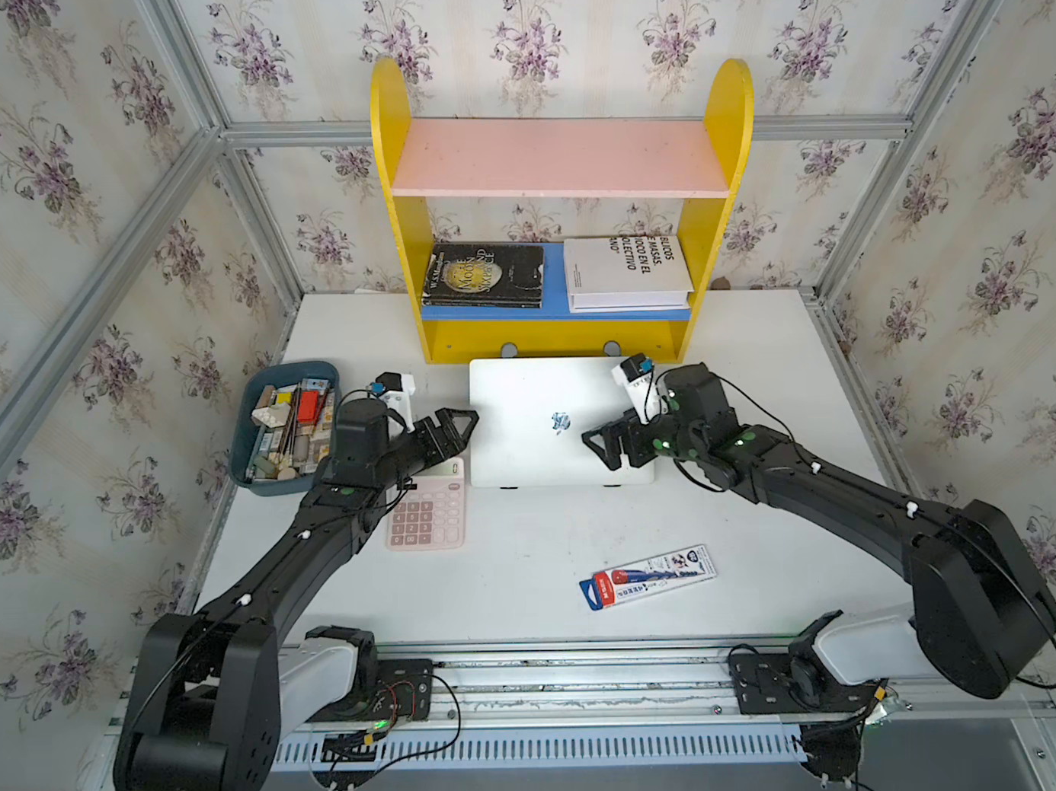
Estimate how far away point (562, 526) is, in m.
0.893
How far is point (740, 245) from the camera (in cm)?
120.2
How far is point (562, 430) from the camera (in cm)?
91.9
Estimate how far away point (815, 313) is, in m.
1.231
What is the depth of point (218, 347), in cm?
98.0
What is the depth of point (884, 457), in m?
1.001
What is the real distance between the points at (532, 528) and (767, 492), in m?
0.414
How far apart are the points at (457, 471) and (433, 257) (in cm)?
40.7
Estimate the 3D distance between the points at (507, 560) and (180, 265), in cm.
69.9
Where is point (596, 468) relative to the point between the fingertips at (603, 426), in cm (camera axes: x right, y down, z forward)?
-0.9, 7.1, 3.1
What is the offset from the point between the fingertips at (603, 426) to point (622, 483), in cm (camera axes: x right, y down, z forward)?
4.1, 10.6, 7.8
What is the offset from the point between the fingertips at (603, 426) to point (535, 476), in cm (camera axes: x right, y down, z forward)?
-10.6, 8.4, 3.1
